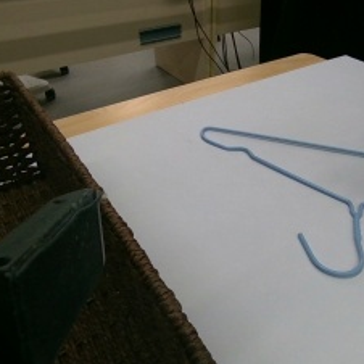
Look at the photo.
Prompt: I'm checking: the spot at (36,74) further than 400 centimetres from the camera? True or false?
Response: False.

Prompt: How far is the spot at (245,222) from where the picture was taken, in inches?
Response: 13.3 inches.

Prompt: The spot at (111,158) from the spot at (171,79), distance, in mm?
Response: 1719 millimetres.

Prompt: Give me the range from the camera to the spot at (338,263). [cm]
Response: 29.3 centimetres.

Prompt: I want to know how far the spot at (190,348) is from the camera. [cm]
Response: 12.7 centimetres.

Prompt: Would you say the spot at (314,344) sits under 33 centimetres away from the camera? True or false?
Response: True.

